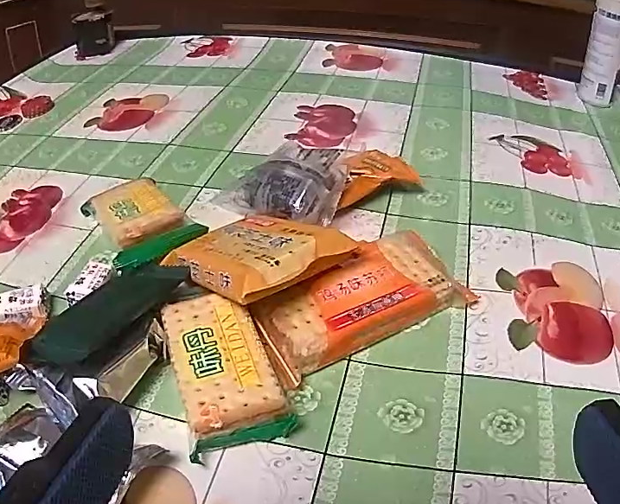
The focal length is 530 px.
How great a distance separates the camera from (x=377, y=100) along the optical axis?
0.54 meters

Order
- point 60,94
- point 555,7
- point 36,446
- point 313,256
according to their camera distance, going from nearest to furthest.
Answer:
point 36,446 → point 313,256 → point 60,94 → point 555,7

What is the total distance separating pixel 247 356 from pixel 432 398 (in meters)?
0.10

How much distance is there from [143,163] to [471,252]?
0.28 meters

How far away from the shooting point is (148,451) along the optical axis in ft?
0.74

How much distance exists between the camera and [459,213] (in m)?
0.38

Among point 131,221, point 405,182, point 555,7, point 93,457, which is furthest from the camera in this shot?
point 555,7

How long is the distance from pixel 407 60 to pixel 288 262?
450 mm

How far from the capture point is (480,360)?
0.28 m

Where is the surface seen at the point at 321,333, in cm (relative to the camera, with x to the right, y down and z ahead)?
(0.6, 4.1, 26.9)

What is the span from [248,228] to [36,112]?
1.196 feet

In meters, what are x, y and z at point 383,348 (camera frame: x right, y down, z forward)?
(0.040, 0.053, 0.286)

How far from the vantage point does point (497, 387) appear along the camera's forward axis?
26.1 centimetres

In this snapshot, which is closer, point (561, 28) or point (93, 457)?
point (93, 457)

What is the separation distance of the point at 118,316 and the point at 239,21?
1.23 m

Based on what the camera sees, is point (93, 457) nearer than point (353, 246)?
Yes

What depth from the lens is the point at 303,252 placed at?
0.28 m

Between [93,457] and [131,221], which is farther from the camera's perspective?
[131,221]

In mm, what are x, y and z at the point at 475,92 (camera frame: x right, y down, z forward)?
(181, -178, 552)

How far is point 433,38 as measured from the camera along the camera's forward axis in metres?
1.23

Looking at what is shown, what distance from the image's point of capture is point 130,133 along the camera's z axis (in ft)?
1.59

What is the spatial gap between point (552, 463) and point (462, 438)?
0.155 ft

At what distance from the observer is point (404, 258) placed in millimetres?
312
